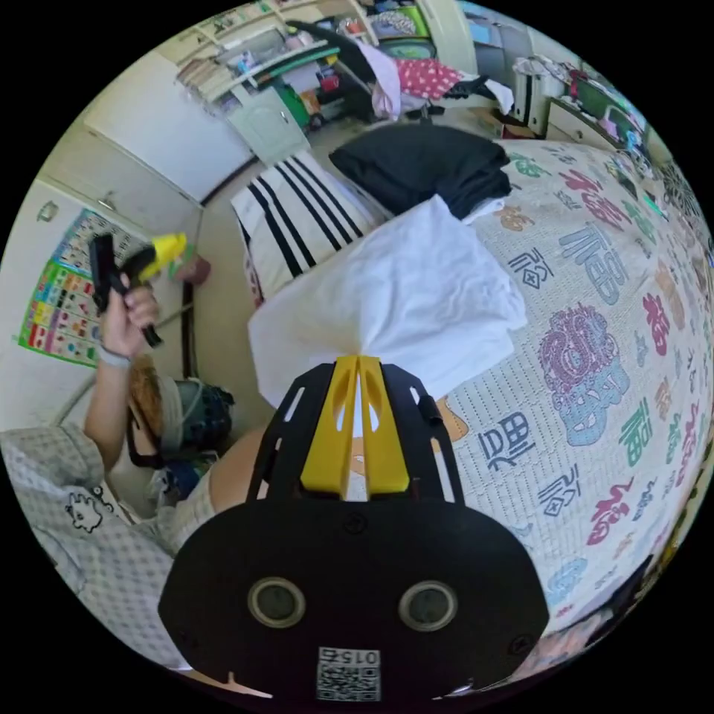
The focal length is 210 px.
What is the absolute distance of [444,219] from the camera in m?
0.125

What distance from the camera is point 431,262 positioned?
0.129 metres

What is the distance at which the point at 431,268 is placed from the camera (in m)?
0.130

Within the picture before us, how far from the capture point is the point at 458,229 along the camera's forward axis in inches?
5.02

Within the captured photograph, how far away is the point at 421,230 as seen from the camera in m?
0.127
